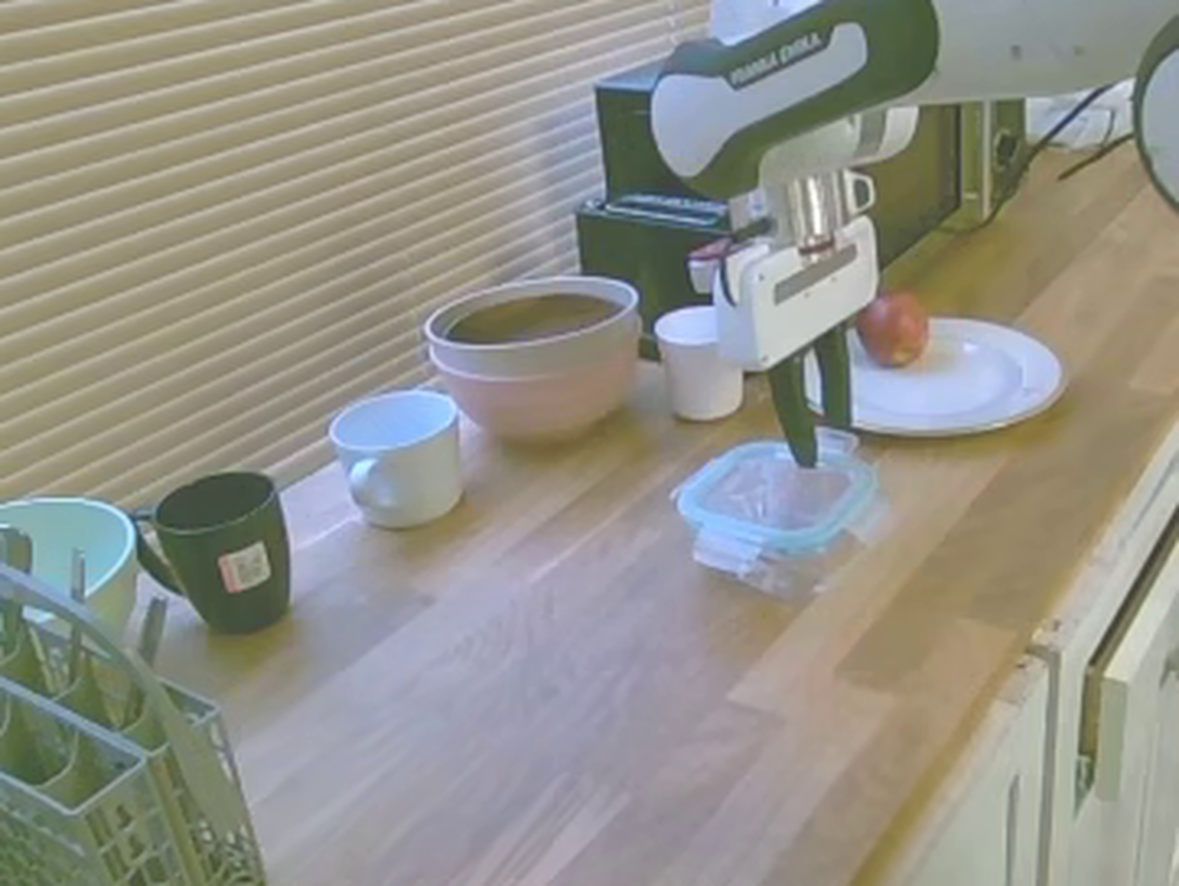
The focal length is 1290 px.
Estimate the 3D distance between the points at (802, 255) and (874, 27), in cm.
29.6
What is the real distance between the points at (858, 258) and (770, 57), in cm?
31.5
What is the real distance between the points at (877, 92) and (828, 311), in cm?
32.1
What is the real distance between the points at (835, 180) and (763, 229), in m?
0.062
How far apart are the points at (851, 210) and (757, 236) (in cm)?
8.6
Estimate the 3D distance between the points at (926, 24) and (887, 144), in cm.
20.3
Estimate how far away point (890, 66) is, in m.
0.644
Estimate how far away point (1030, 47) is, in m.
0.612
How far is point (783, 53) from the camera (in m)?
0.697
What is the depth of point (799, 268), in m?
0.933
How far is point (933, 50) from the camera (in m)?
0.633
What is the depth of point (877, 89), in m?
0.657
